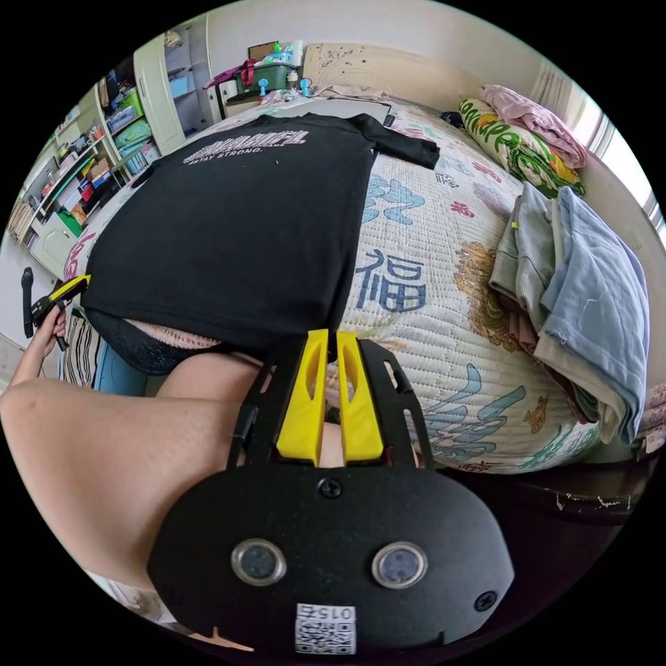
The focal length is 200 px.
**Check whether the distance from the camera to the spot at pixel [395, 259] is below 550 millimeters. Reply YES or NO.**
YES

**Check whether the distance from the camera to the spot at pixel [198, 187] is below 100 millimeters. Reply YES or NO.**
NO

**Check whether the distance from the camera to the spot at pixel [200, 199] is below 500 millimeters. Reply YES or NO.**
YES

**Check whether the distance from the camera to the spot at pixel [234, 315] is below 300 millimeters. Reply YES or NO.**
YES

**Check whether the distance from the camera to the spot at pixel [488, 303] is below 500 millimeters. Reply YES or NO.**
YES

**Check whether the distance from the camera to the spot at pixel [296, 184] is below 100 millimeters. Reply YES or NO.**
NO

